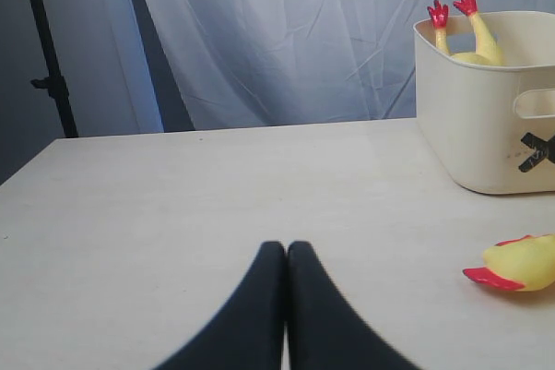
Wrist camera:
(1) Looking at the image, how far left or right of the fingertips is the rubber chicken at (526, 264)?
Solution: right: 7.4 in
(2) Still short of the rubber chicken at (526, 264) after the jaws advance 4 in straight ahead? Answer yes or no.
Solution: yes
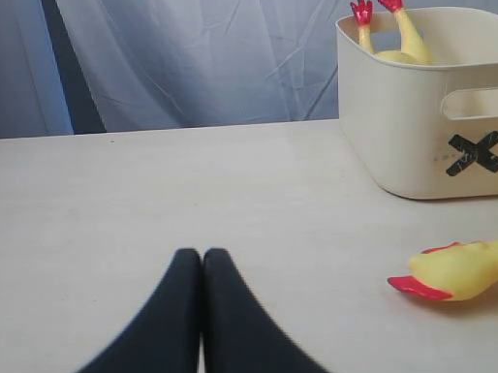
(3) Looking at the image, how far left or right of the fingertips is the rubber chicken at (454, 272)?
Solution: right: 7.4 in
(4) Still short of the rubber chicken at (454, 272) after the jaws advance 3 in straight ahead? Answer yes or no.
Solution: yes
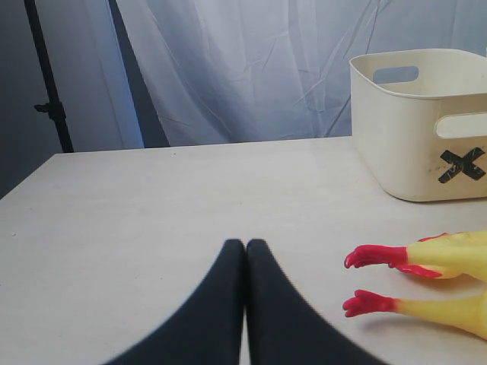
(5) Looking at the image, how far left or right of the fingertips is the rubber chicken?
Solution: right: 7.4 in
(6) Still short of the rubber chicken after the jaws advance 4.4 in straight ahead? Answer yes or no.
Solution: yes
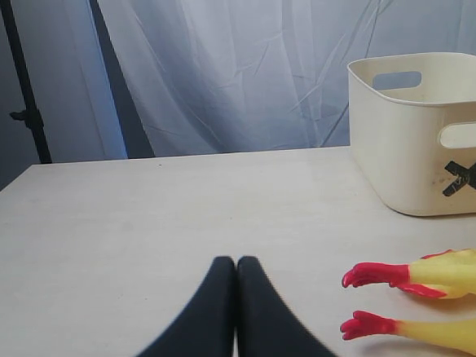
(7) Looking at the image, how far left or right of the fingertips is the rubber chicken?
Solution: right: 7.4 in
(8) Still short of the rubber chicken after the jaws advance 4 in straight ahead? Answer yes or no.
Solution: yes
